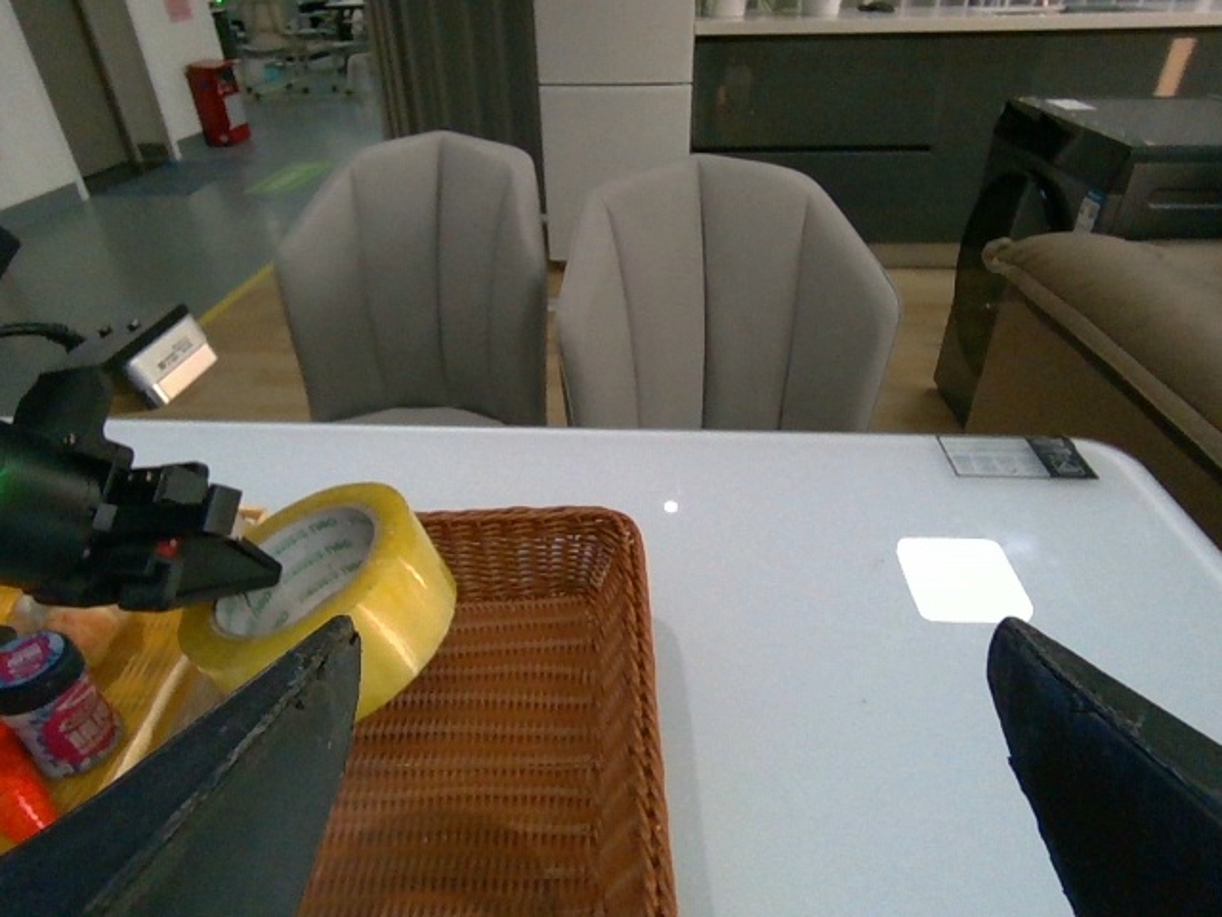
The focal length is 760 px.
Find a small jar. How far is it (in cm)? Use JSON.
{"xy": [52, 705], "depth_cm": 42.8}
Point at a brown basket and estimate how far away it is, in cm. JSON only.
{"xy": [503, 784], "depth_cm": 44.3}
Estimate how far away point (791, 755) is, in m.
0.474
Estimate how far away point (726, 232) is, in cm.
103.5
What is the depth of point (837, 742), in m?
0.484
